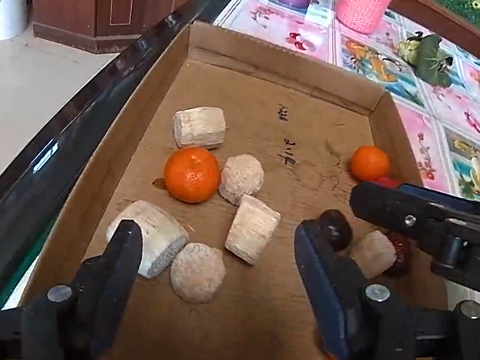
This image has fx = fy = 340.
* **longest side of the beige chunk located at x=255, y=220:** 30mm
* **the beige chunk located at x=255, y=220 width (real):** 21mm
